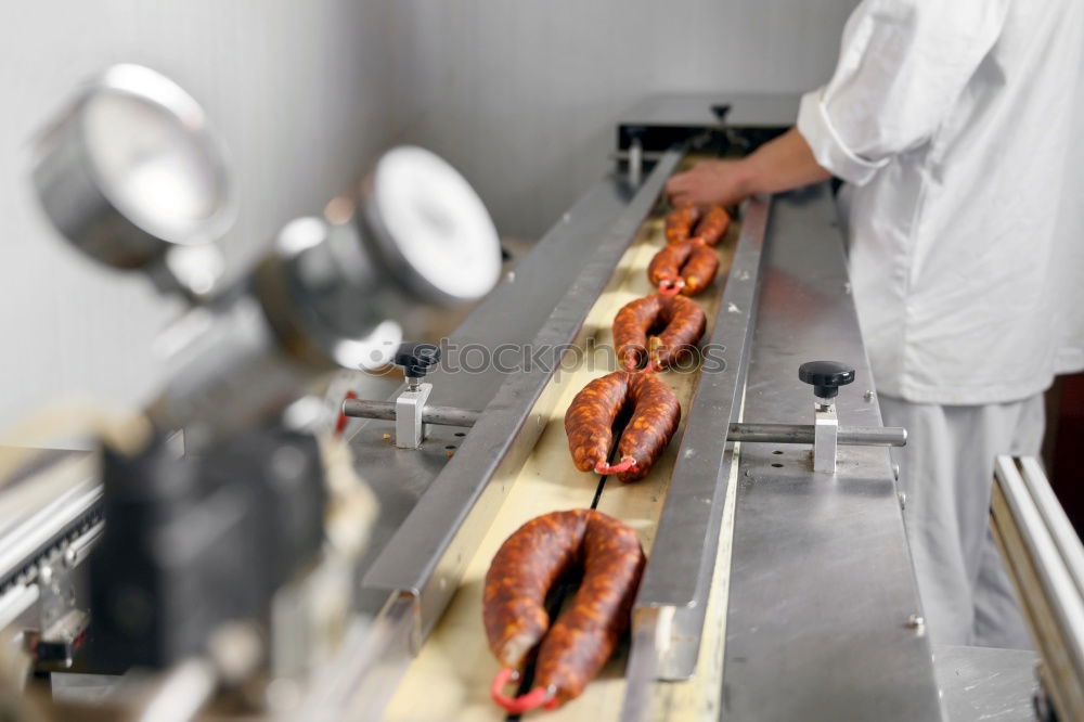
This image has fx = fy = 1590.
**Question:** How far is the metal rod at pixel (x=807, y=435) from me, looking through this camera?
**Answer:** 1.65 metres

**Question:** How far is the white trousers at pixel (x=960, y=513) from me, looking through this camera?
**Answer:** 2.62 metres

**Question:** Estimate the camera's range to the surface at (x=965, y=24).
**Answer:** 2.24 metres

**Question:** Depth of the surface at (x=731, y=359) from the viewer?
**Answer:** 1.81 metres

**Question:** So how far away from us is the sausage on conveyor at pixel (x=578, y=620) in this picture?
**Answer:** 1.32 metres

**Question:** Between the metal rod at pixel (x=807, y=435) and the sausage on conveyor at pixel (x=578, y=620), how far is it?
**Answer:** 0.44 metres

